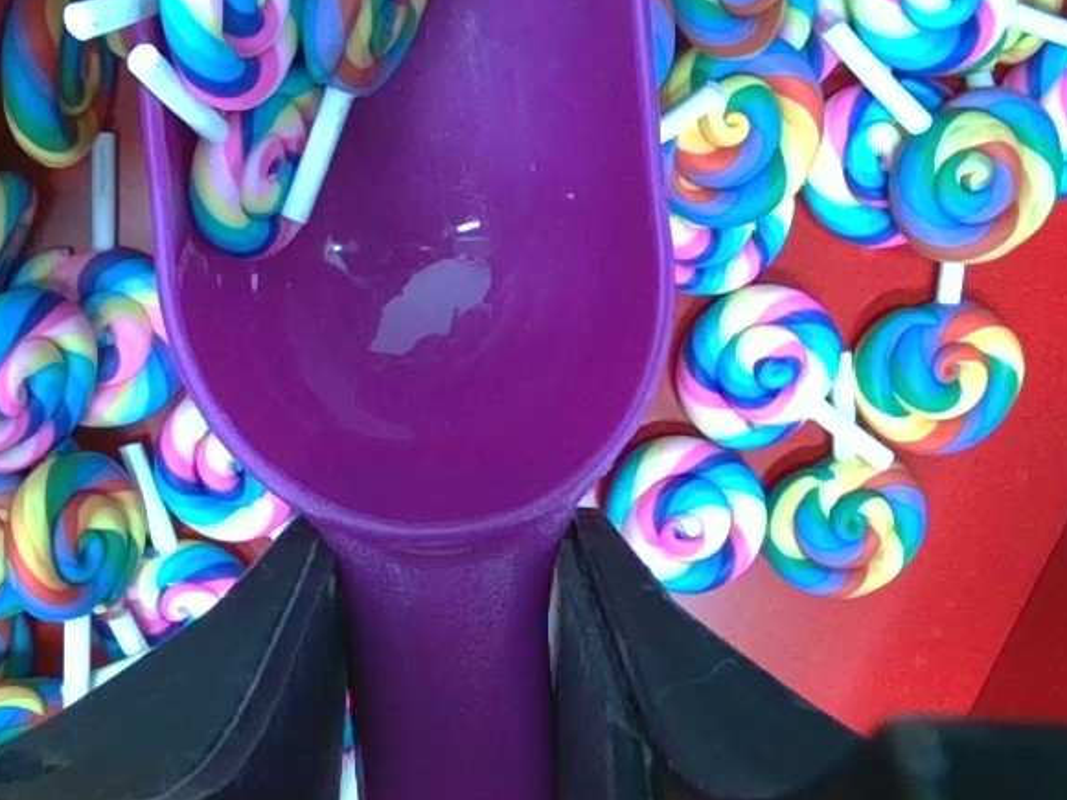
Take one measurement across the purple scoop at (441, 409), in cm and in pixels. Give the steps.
Actual size ≈ 3.8 cm
Endpoints: (221, 428), (650, 393)
Apparent size = √((650 − 221)² + (428 − 393)²) = 430 px
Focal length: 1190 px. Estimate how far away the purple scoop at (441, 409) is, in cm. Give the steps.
Distance from the camera = focal length × actual size ÷ apparent size = 1190 × 3.8 ÷ 430 = 10.5 cm
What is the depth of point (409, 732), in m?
0.113
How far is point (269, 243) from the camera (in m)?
0.114
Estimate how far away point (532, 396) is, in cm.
11.1
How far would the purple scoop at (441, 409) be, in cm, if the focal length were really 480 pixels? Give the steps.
Distance from the camera = focal length × actual size ÷ apparent size = 480 × 3.8 ÷ 430 = 4.2 cm
